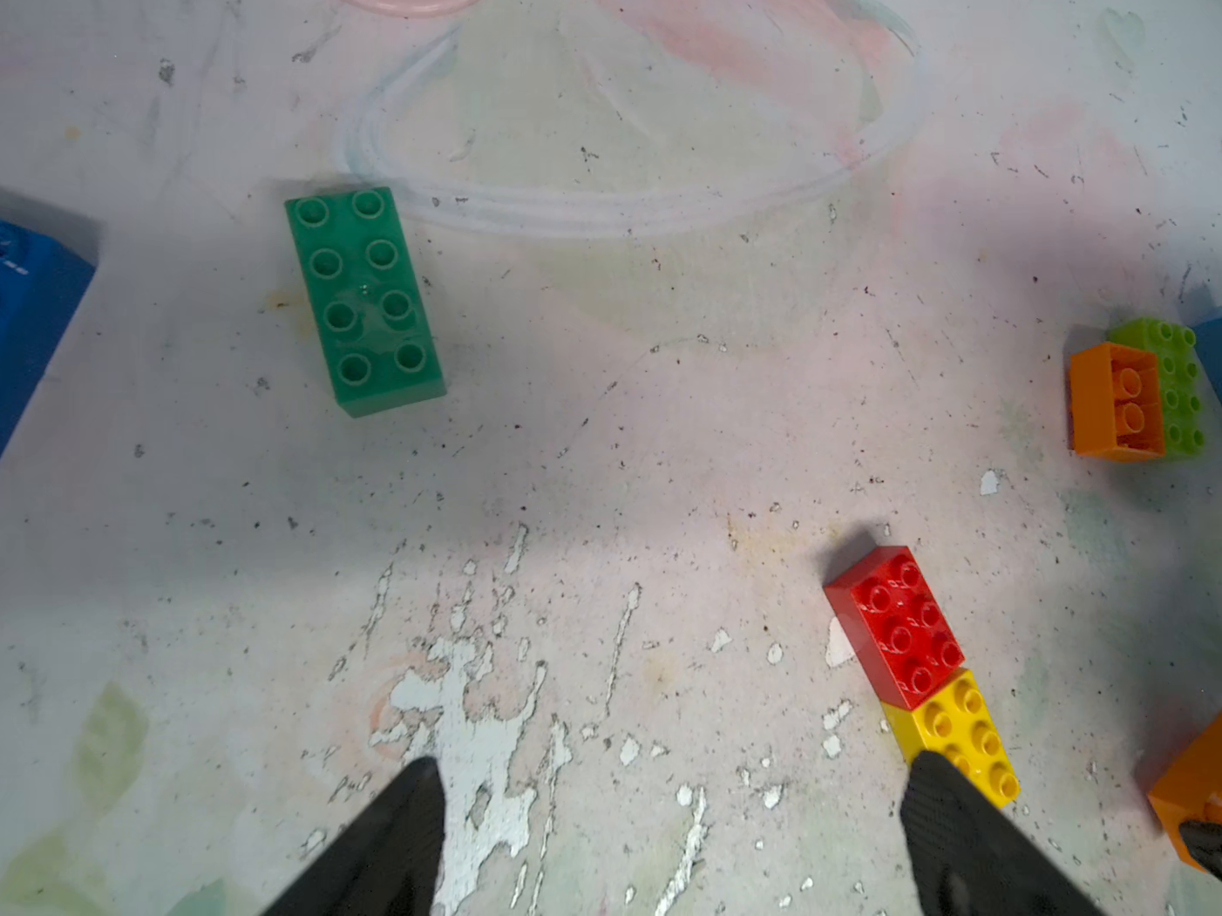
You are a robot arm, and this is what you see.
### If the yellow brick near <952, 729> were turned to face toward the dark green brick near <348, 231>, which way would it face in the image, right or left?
Left

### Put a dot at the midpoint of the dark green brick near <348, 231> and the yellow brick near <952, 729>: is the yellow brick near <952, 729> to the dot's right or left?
Right

